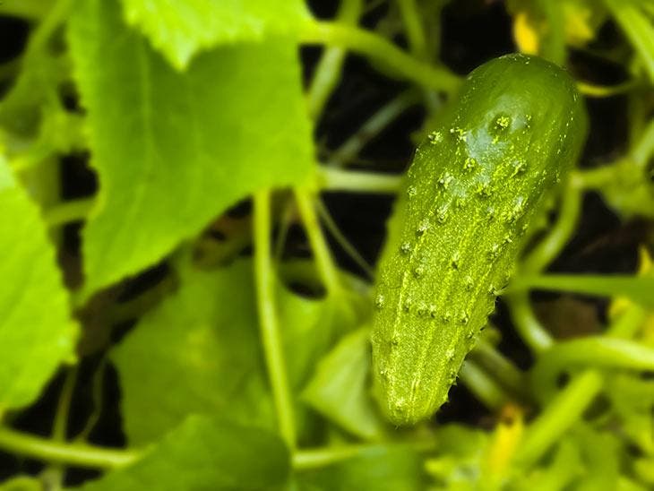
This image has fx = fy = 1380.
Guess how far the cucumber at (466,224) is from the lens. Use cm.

It's 34.2 centimeters away.

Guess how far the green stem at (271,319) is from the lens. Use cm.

It's 48.1 centimeters away.

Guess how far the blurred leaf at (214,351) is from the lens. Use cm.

It's 50.3 centimeters away.

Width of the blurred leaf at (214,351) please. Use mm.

Around 83 millimeters, I'd say.

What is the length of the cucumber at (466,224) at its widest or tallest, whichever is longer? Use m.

About 0.095 meters, I think.

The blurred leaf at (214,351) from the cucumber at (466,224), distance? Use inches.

~7.2 inches

